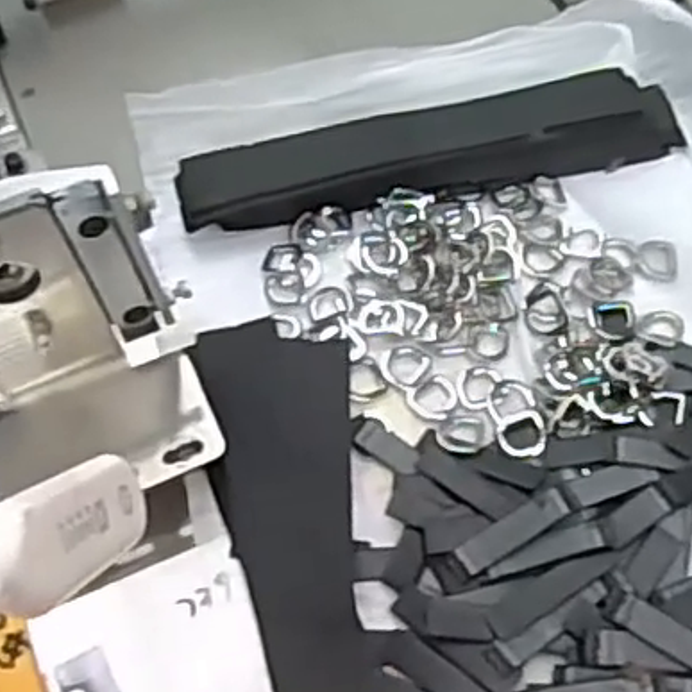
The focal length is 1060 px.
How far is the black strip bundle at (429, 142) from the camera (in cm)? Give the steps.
Endpoints: (180, 206), (670, 106)
Real span ≈ 22.4 cm
Span in pixels = √((670 - 180)² + (206 - 106)²) = 500 px
Distance from the camera = focal length × real span / span in pixels = 1060 × 22.4 / 500 = 47.5 cm
